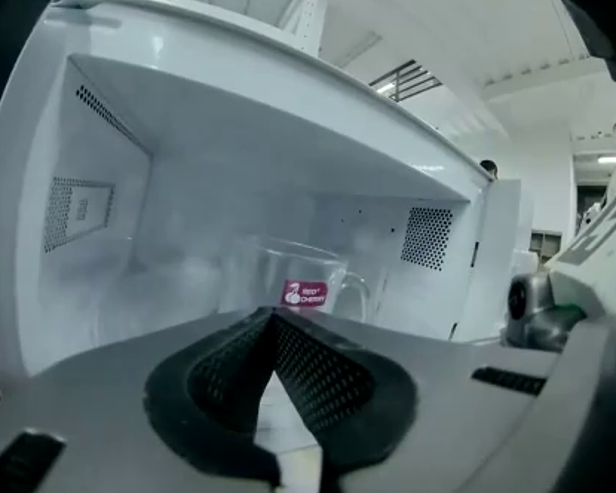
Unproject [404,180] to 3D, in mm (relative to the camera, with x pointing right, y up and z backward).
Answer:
(74, 48, -162)

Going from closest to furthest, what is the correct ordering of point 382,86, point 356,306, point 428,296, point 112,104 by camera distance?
point 112,104
point 428,296
point 356,306
point 382,86

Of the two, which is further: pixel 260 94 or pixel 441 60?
pixel 441 60

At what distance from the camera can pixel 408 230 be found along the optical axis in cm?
22.9

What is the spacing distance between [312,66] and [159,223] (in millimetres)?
301

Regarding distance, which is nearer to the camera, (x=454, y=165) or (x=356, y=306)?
(x=454, y=165)

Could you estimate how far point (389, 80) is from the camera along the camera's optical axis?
344.7 centimetres

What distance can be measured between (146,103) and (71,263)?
6.18 inches

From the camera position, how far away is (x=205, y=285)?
0.33 meters

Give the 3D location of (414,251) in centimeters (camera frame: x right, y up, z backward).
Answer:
(10.6, -0.7, -22.1)

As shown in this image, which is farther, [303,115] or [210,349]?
[303,115]

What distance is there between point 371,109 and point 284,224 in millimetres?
281

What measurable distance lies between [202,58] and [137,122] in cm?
11.0

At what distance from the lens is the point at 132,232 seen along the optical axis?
0.25 meters

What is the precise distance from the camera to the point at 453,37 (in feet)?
4.89

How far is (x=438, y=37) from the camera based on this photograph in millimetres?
1546

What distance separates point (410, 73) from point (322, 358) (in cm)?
445.1

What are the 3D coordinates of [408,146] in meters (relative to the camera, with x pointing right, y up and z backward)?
(0.062, 0.057, -0.121)

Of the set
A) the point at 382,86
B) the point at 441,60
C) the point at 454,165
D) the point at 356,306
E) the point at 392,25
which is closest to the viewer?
the point at 454,165

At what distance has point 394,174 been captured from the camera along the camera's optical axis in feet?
0.50

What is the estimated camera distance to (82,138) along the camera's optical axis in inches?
3.19

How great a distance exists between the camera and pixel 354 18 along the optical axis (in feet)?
4.07

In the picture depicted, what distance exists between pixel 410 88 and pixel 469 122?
112.9 cm
